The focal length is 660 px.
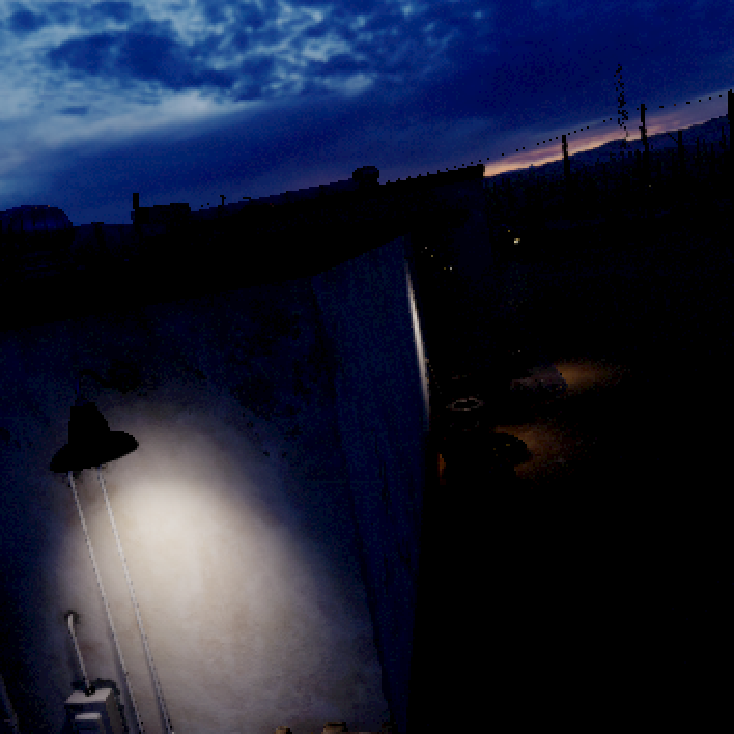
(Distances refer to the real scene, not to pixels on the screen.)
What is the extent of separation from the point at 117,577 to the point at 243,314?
6.35ft

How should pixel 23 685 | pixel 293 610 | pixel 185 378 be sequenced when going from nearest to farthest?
pixel 185 378, pixel 293 610, pixel 23 685

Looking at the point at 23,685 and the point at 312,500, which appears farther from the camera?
the point at 23,685

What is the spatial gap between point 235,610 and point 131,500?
945mm

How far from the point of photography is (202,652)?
4197 mm

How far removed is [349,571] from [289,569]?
0.37 m

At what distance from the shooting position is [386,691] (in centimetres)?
410

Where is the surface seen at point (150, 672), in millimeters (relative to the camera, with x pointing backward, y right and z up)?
(-4281, -1436, -2017)

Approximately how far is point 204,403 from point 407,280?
7630 millimetres

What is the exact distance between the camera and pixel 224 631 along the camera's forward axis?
414 centimetres

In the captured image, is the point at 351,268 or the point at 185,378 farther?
the point at 351,268

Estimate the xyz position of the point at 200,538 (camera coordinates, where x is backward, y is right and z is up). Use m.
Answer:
(-4.02, -1.03, -1.05)

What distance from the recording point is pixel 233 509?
156 inches

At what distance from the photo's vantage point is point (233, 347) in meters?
3.73

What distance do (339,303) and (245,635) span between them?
2207 millimetres

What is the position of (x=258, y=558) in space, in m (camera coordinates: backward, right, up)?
(-4.00, -0.67, -1.17)

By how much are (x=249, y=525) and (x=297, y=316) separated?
1.32 metres

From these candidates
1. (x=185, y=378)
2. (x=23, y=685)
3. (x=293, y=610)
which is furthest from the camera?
(x=23, y=685)

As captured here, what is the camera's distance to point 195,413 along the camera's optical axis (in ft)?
12.6

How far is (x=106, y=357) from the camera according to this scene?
12.6 feet

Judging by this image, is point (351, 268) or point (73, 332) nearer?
point (73, 332)

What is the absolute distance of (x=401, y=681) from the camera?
4627mm

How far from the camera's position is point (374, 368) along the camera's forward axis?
221 inches
